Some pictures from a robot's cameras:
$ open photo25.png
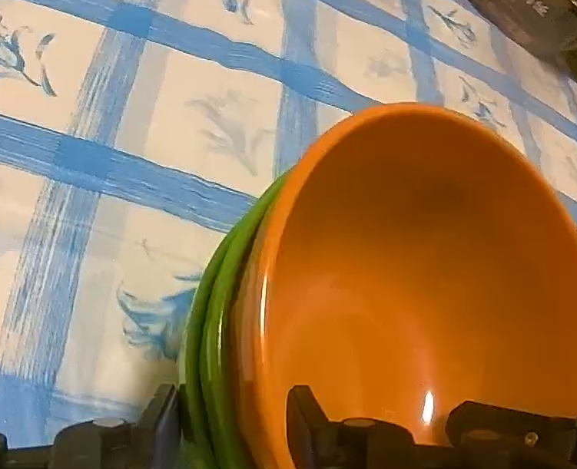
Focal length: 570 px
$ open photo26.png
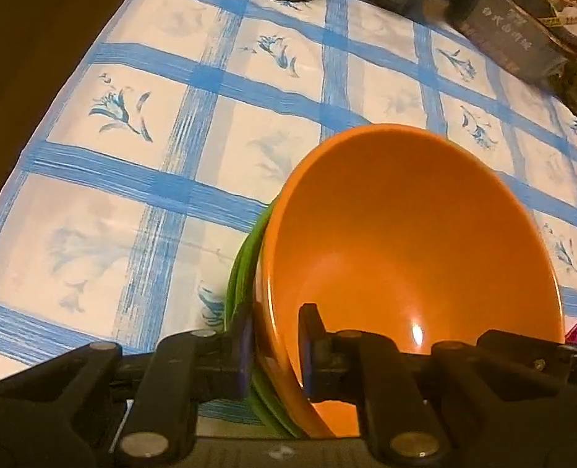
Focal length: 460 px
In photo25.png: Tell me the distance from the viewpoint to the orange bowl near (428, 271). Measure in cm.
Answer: About 21.6cm.
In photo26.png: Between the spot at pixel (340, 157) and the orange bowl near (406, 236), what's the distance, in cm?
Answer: About 6.5cm.
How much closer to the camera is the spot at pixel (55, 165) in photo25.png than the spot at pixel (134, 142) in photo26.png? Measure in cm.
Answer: 5.3cm.
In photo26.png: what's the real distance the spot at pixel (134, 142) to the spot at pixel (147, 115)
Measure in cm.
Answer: About 2.8cm.
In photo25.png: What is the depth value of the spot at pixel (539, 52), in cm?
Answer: About 56.6cm.
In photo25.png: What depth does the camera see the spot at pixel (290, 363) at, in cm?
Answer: About 19.3cm.
